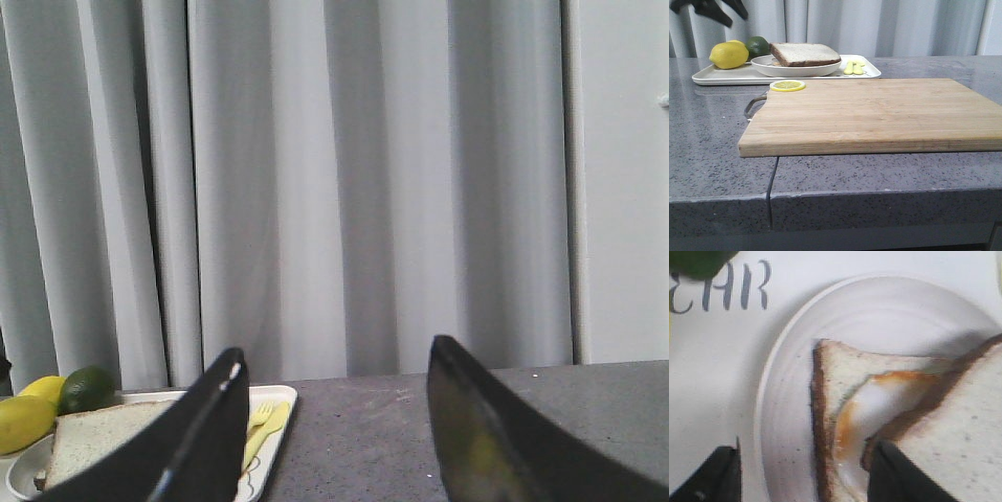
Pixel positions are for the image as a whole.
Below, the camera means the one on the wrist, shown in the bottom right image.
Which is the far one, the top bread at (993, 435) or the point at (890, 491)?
The top bread at (993, 435) is further away.
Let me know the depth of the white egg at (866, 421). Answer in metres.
Roughly 0.234 metres.
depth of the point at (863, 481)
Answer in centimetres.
I'd estimate 22.6 centimetres.
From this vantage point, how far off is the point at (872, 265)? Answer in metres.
0.304 metres from the camera.
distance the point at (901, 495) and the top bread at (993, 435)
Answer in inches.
About 6.1 inches apart.
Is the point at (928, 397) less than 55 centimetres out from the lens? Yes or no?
Yes.
